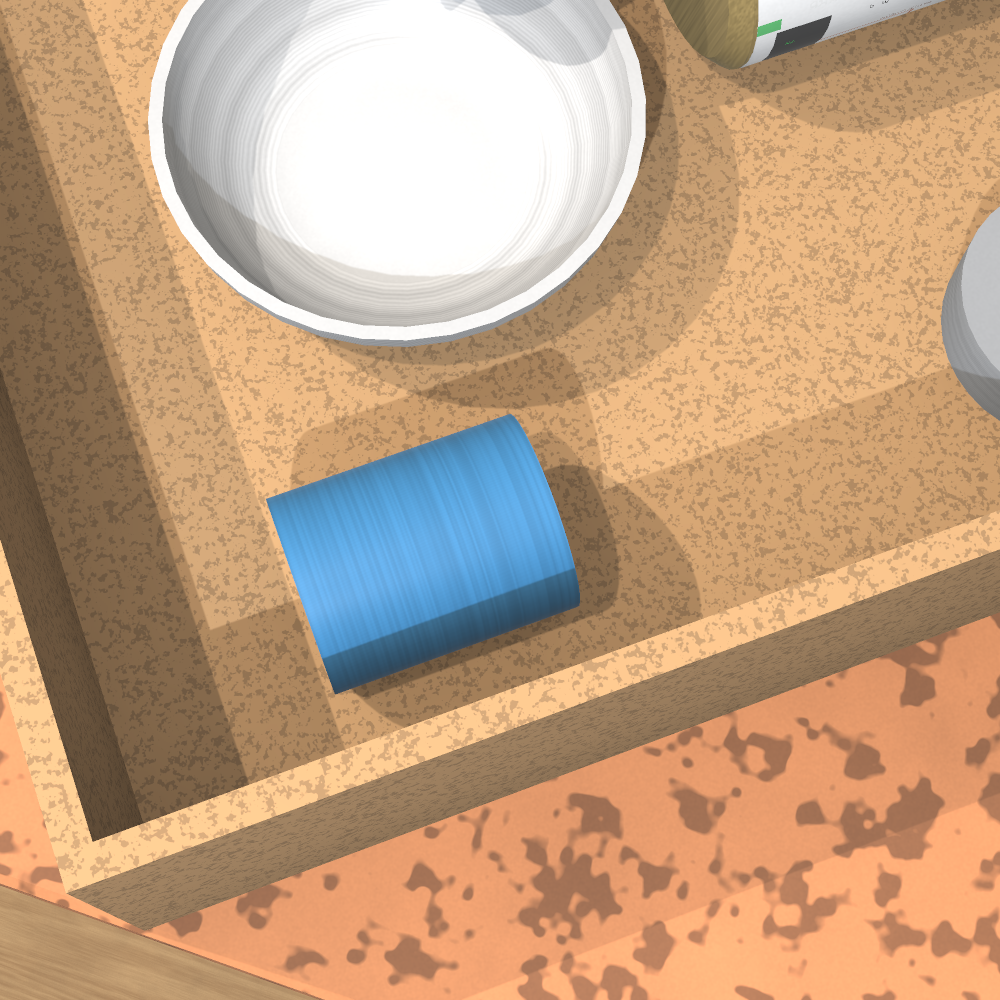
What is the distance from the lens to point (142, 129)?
1.424 feet

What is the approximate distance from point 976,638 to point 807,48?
5.68 inches

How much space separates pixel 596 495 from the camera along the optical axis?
40.8 centimetres

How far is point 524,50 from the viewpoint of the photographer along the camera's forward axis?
430mm

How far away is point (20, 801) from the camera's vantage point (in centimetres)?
39.0

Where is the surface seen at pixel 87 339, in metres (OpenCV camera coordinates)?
(-0.092, -0.036, 0.418)

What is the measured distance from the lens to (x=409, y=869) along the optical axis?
38.7 cm

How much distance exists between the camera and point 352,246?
42.1cm

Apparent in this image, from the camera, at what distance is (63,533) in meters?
0.405

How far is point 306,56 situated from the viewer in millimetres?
432

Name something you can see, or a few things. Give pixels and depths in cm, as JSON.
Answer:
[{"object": "bowl", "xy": [396, 155], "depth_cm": 42.8}]

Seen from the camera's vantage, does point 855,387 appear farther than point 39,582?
Yes

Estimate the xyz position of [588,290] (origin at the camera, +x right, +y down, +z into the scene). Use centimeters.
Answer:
(2.0, -4.7, 42.3)

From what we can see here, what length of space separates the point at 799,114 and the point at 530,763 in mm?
171

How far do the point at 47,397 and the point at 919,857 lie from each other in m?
0.211

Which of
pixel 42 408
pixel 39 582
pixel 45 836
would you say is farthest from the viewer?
pixel 42 408

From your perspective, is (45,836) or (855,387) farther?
(855,387)

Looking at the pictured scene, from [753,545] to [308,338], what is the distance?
108mm
